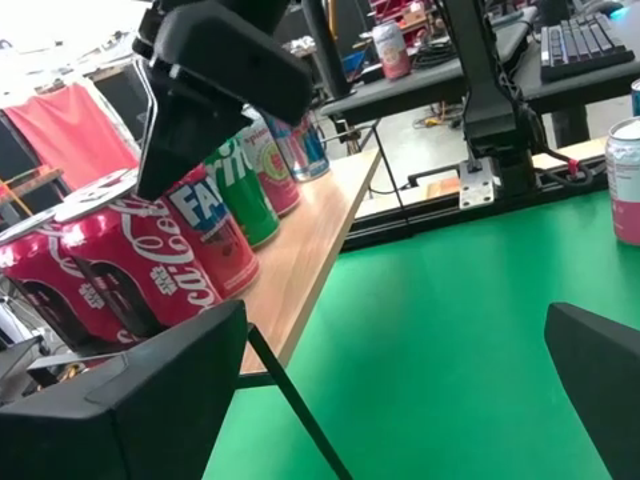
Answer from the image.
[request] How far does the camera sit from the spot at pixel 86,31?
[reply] 481.1cm
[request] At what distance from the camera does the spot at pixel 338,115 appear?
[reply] 105.5cm
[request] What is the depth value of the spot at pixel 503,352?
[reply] 38.6cm
